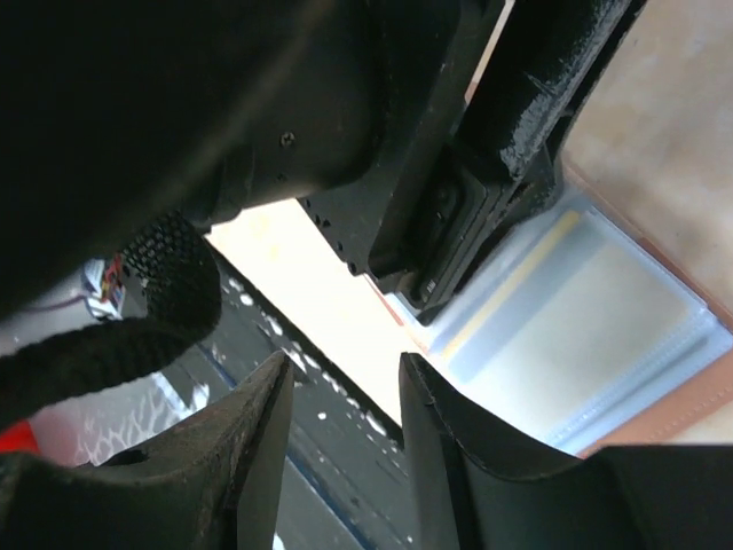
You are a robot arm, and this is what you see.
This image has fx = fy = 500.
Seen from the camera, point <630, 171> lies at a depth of 18.0 cm.
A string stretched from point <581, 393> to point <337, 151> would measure 14.6 cm.
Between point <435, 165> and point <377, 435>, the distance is 18.2 cm.
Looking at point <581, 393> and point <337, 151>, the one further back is point <581, 393>.
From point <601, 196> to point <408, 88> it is 12.1 cm.
